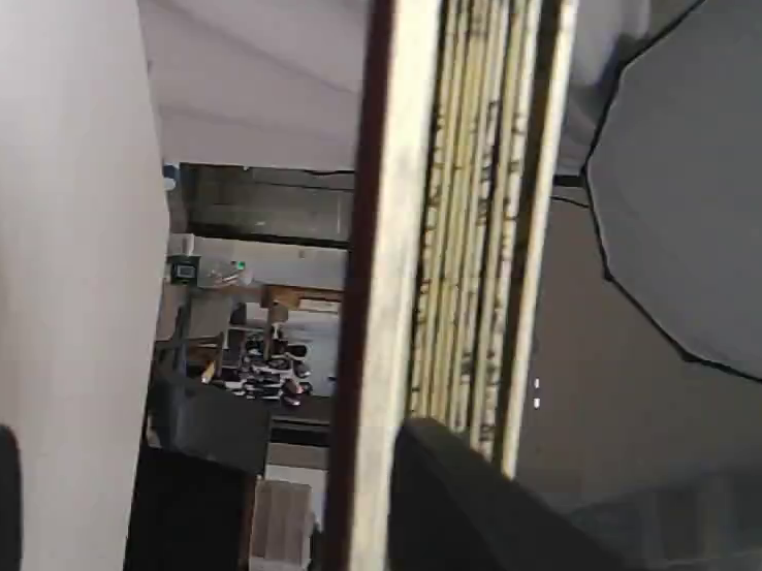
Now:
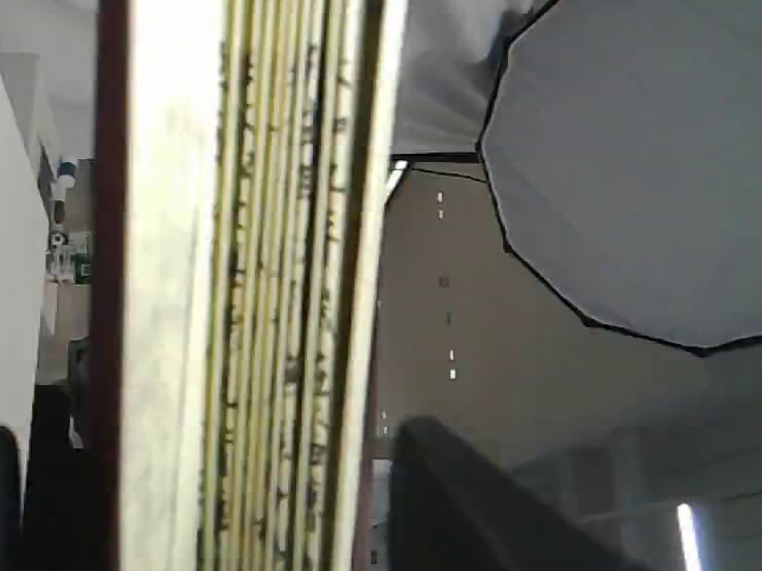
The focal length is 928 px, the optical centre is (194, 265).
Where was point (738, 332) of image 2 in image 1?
out of view
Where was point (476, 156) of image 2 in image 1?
[580, 180]
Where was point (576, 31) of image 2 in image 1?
[693, 59]
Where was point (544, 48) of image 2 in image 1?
[658, 75]
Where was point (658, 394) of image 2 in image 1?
[756, 439]
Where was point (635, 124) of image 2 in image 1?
[750, 157]
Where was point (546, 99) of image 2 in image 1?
[657, 127]
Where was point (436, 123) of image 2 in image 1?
hidden
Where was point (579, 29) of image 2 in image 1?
[696, 57]
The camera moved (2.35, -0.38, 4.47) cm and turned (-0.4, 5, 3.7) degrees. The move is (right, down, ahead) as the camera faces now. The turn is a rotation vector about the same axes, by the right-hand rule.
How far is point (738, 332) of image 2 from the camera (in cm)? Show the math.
In image 1: out of view, so can't triangulate
Depth by eye ~ 203.2 cm
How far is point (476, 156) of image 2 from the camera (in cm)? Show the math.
In image 1: (580, 180)
Lens distortion: small
Without the rotation = (580, 180) rotated by (0.4, -5, -3.7) degrees = (482, 155)
Parallax in x = 482 - 476 = 6 px, too small to triangulate
Depth by eye ~ 237.6 cm
